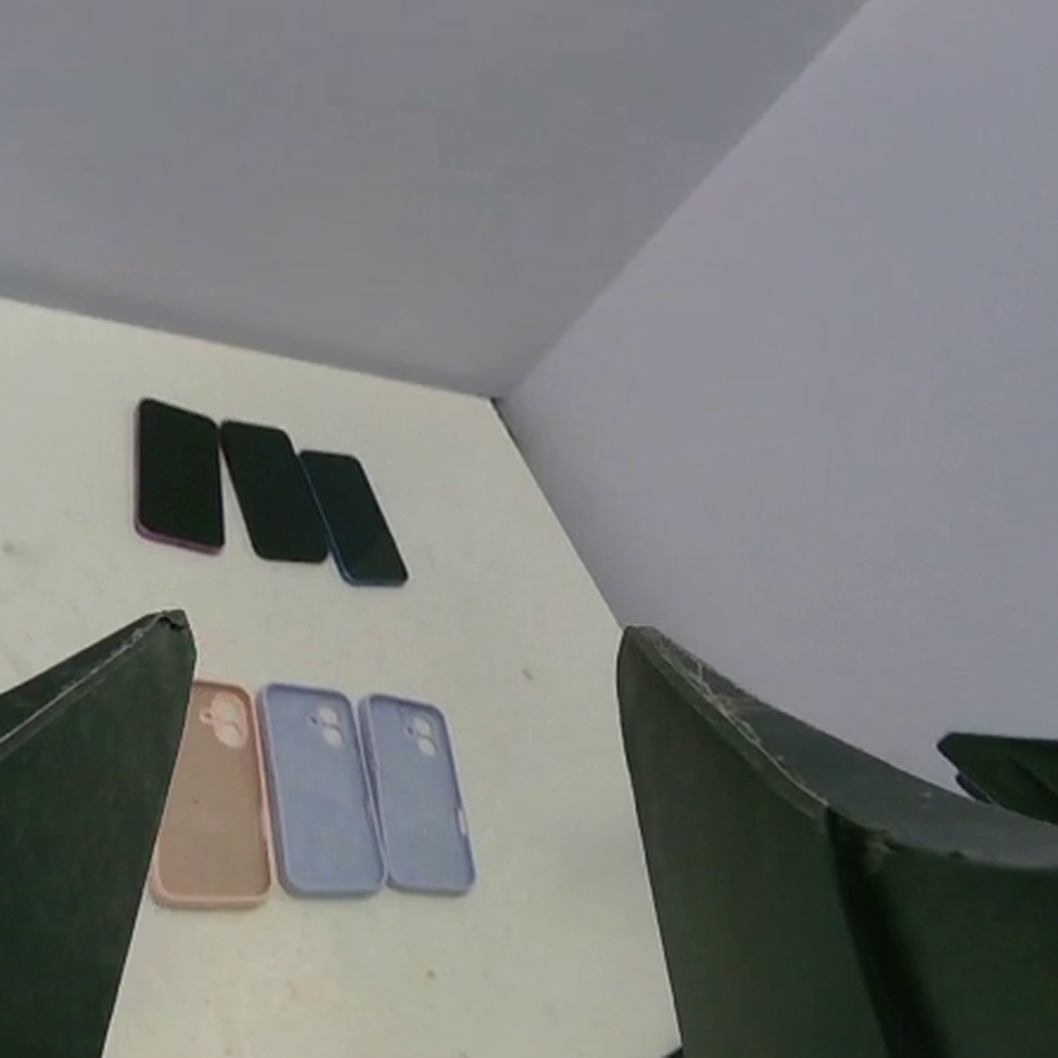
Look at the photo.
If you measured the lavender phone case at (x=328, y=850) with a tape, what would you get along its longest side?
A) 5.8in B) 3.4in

A

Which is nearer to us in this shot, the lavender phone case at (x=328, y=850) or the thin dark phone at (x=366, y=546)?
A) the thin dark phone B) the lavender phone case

B

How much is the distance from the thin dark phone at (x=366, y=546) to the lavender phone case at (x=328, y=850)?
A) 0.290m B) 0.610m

A

